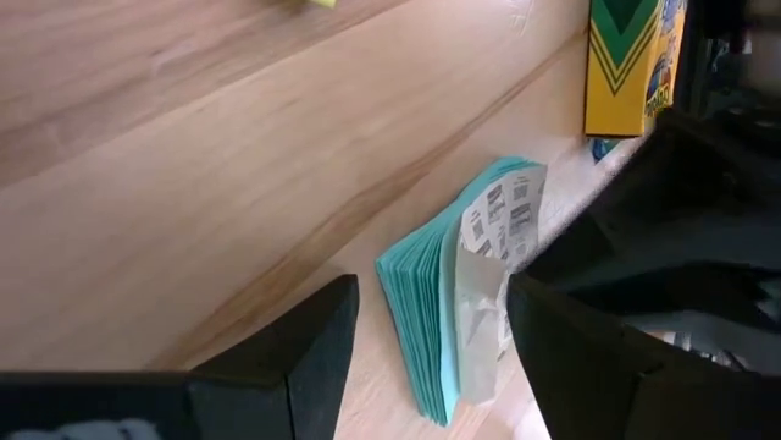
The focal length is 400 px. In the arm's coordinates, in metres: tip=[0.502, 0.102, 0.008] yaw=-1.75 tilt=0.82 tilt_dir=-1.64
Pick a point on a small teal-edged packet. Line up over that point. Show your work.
Small teal-edged packet: at (446, 324)
Spot straight below the gripper: (414, 283)
Gap right in the picture ≈ 0.011 m
Gap up in the picture ≈ -0.016 m
Picture right, in the arm's axes = (cos(yaw), sin(yaw)) = (cos(-1.75), sin(-1.75)) = (-0.178, -0.984)
Picture up, in the arm's axes = (-sin(yaw), cos(yaw)) = (0.984, -0.178)
Move = gap right × picture right + gap up × picture up = 0.011 × (-0.178, -0.984) + (-0.016) × (0.984, -0.178) = (-0.018, -0.008) m
Target = tip + move = (0.502, 0.102) + (-0.018, -0.008) = (0.484, 0.094) m
Length of the move = √((-0.018)² + (-0.008)²) = 0.01970 m
Lined up before the move (within 0.02 m)? 0.01970 < 0.02, so yes
